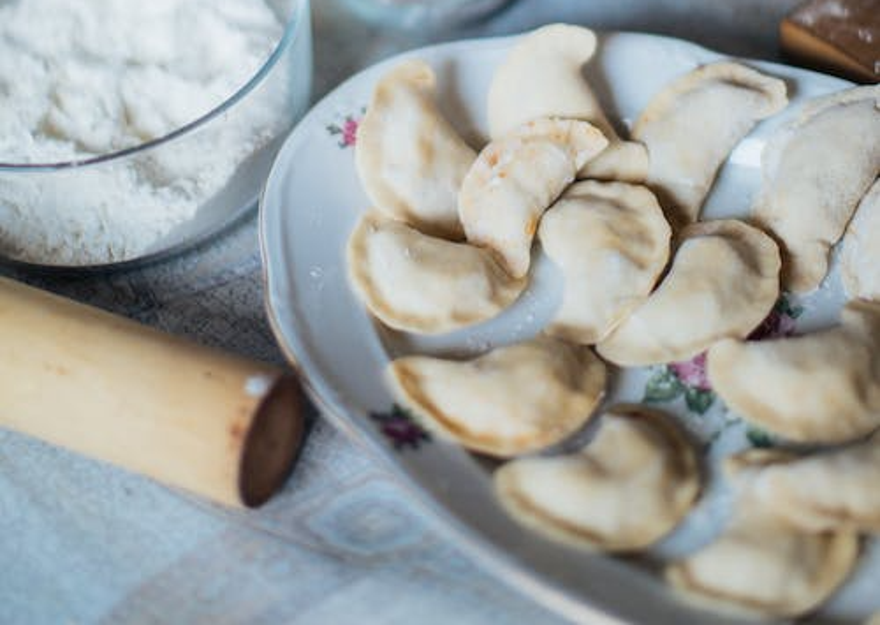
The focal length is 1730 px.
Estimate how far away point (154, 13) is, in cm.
71.3
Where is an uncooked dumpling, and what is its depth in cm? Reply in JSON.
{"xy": [504, 395], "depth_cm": 60.2}
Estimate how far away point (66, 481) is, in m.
0.640
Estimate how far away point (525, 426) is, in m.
0.597
